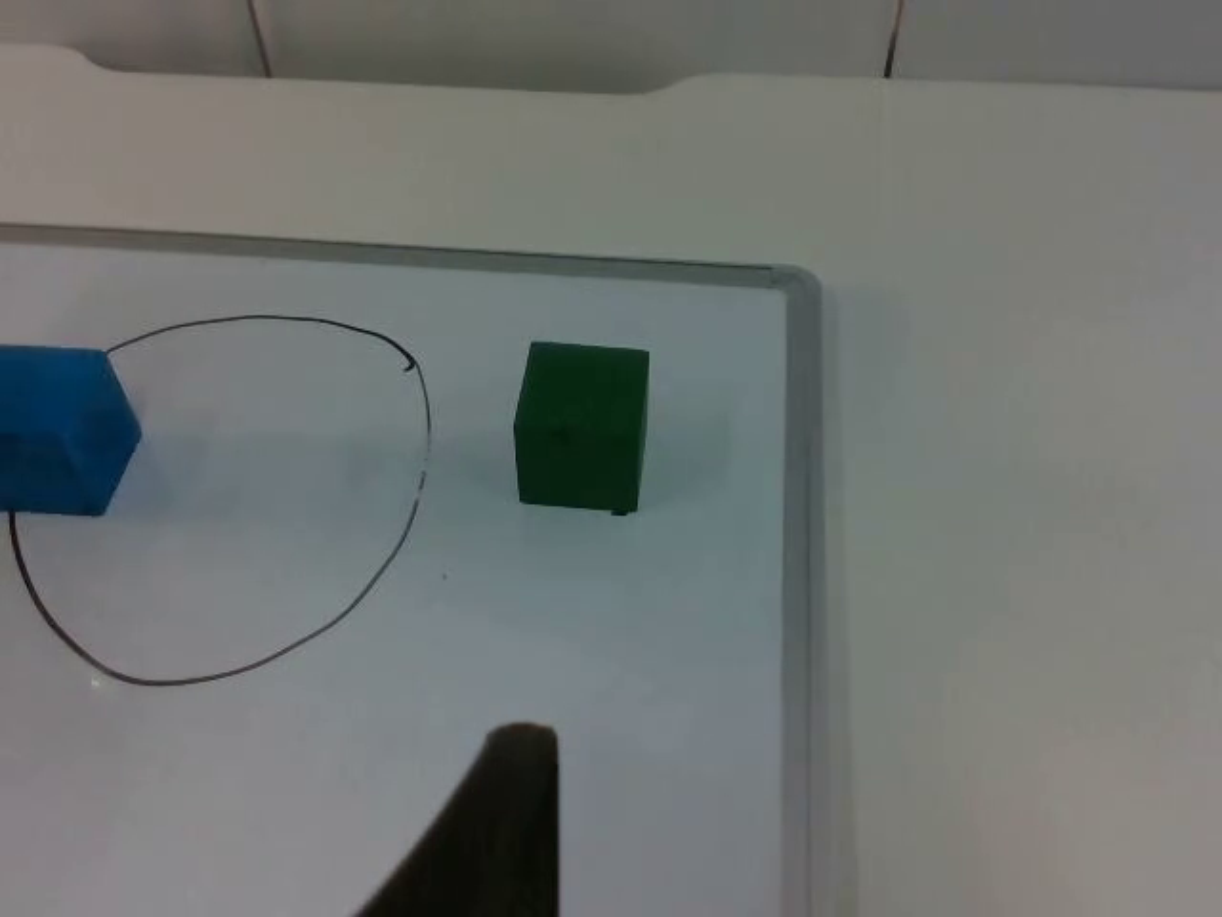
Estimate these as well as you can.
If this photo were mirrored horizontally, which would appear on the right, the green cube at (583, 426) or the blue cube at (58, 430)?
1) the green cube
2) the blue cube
2)
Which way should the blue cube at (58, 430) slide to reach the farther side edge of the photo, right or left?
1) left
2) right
2)
